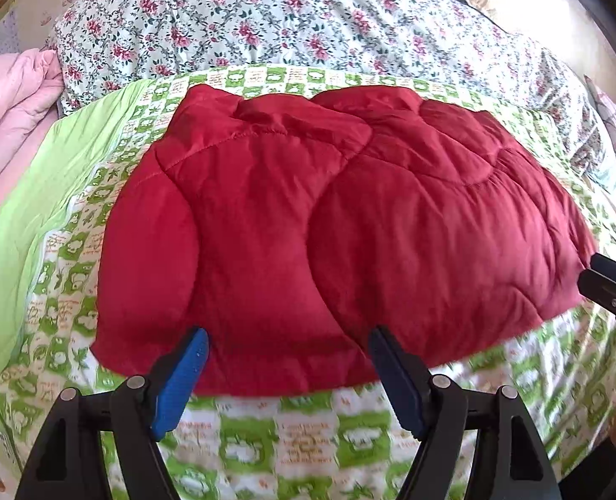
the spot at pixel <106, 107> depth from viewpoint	14.7 in
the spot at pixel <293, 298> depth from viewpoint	4.9 in
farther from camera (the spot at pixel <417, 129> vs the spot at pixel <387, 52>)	the spot at pixel <387, 52>
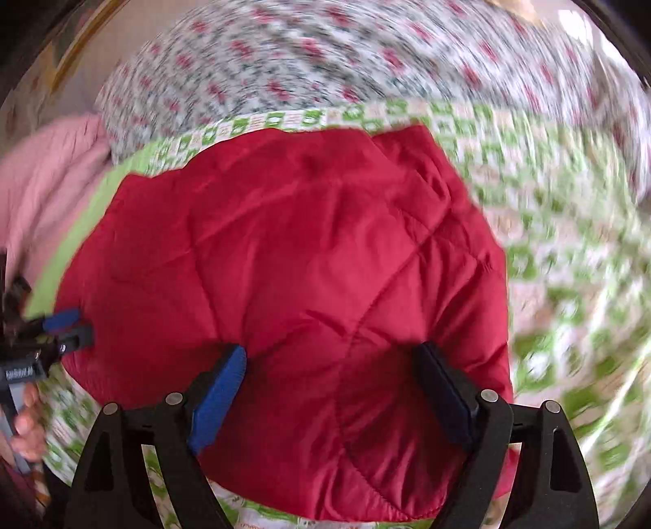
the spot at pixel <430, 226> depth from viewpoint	4.9 in
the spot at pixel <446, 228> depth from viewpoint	4.8 in
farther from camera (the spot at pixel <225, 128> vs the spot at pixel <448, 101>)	the spot at pixel <225, 128>
